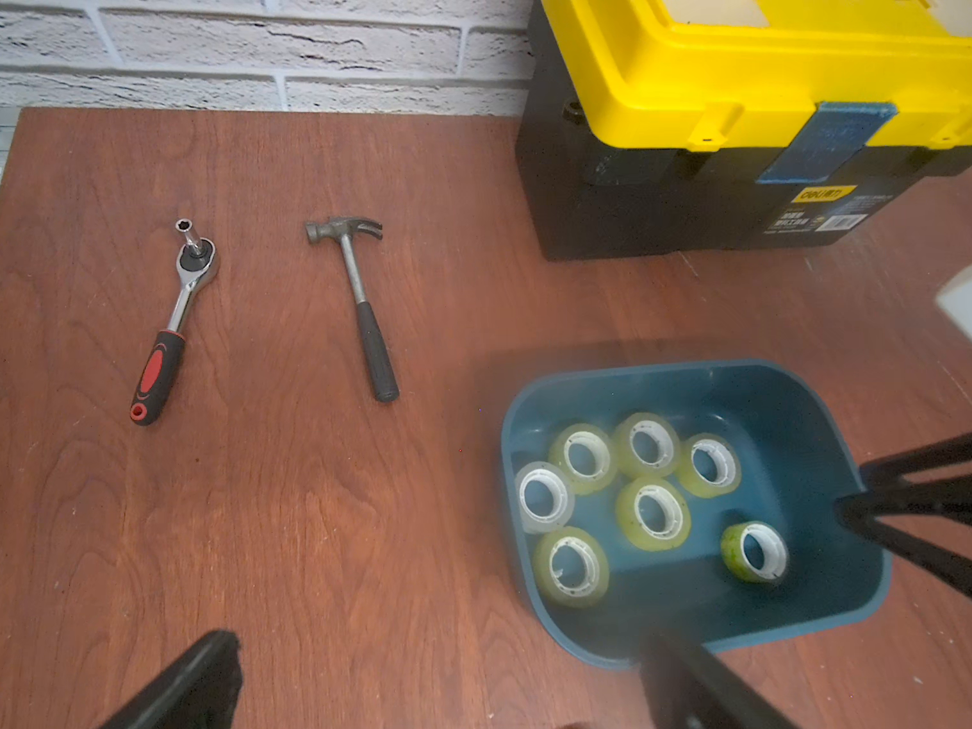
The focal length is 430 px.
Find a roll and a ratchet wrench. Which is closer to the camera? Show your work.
Roll: pixel (580, 594), depth ≈ 29.5 cm
Ratchet wrench: pixel (195, 258), depth ≈ 35.3 cm
Comparison: 29.5 < 35.3
Answer: roll
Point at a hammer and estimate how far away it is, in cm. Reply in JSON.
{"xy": [336, 228], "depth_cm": 38.0}
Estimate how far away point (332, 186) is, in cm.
41.6
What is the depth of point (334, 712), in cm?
26.6
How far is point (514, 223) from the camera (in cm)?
42.6
